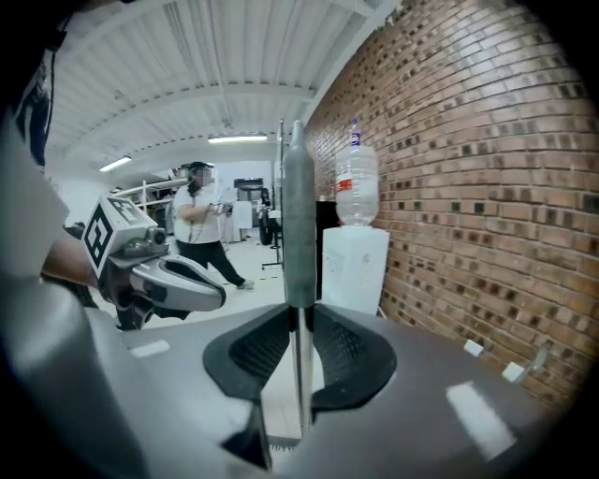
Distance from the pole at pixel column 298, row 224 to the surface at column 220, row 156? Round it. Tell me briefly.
Best guess: 419cm.

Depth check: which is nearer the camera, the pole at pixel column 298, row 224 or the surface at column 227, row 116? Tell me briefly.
The pole at pixel column 298, row 224 is closer.

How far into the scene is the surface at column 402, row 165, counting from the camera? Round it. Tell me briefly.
About 66cm from the camera.

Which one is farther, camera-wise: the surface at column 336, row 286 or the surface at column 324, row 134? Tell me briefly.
My answer is the surface at column 324, row 134.

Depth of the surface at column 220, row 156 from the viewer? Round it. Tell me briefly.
It's 306cm away.

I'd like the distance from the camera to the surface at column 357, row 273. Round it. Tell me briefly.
Roughly 69cm from the viewpoint.

